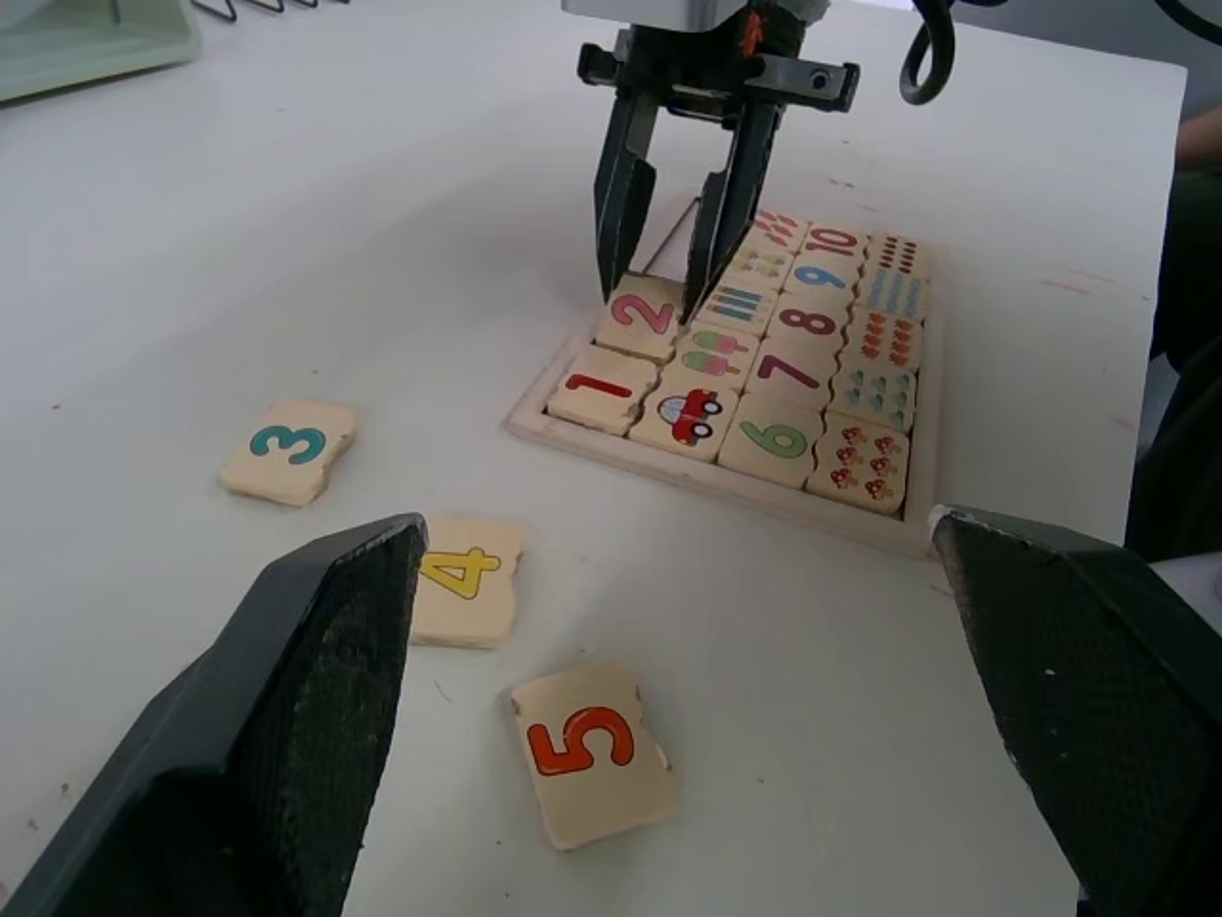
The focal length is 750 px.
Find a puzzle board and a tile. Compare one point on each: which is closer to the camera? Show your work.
Puzzle board: at (766, 262), depth ≈ 32.1 cm
Tile: at (600, 772), depth ≈ 15.1 cm
Comparison: 15.1 < 32.1
Answer: tile
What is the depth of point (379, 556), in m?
0.086
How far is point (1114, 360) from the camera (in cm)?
29.5
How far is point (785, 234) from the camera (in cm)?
34.2
